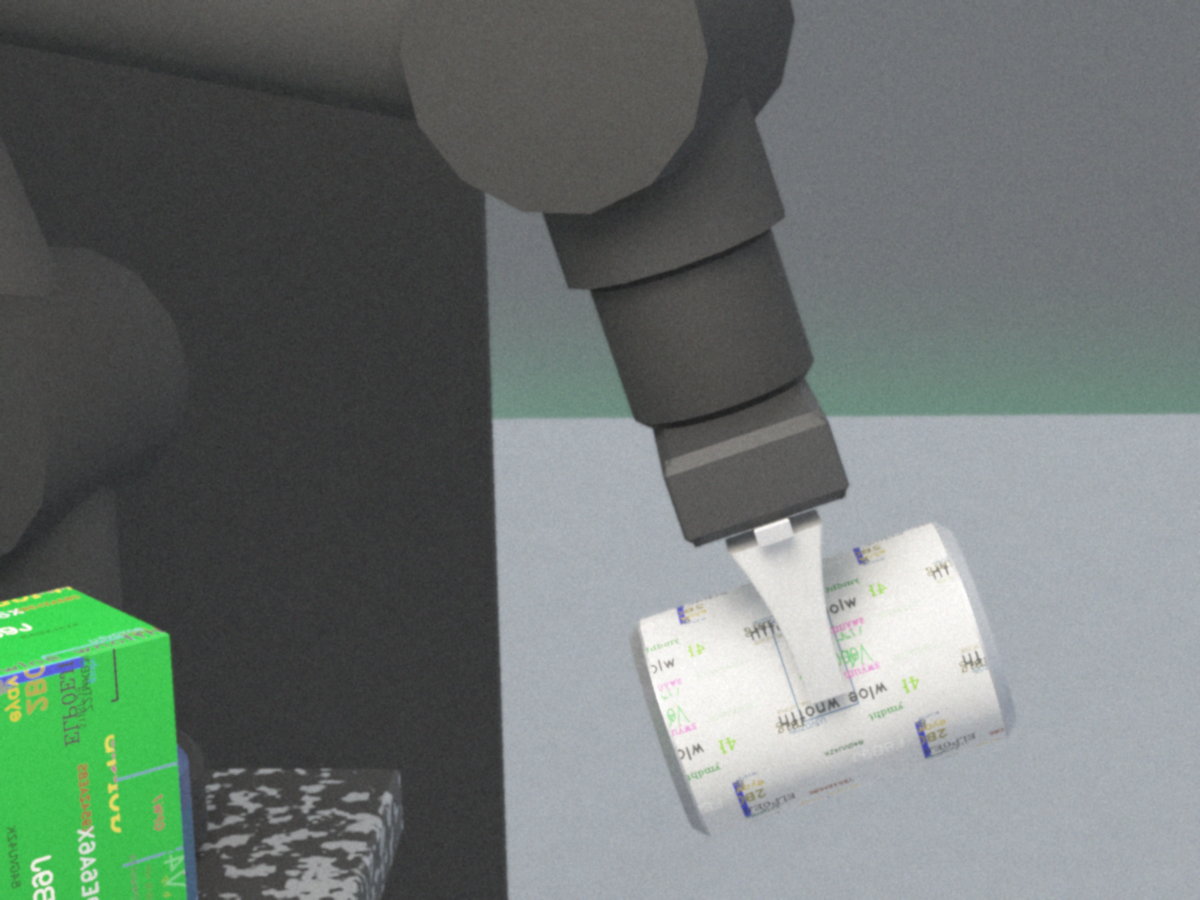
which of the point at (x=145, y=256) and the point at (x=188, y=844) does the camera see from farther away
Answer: point at (x=145, y=256)
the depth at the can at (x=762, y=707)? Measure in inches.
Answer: 32.7
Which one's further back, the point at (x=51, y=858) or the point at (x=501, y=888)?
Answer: point at (x=501, y=888)
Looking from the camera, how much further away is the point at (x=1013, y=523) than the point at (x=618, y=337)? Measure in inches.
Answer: 150.6
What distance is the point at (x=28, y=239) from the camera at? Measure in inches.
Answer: 36.1
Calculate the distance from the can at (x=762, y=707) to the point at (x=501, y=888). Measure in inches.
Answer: 22.8
